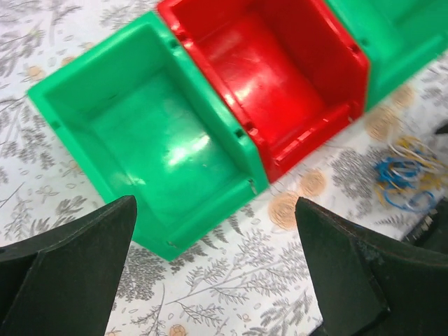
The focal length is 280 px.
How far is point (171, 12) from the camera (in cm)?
21.9
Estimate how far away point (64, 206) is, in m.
0.282
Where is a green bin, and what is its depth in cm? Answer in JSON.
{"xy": [151, 134], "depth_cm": 28.9}
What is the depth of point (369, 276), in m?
0.078
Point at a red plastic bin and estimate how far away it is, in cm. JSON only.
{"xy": [288, 70], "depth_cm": 30.2}
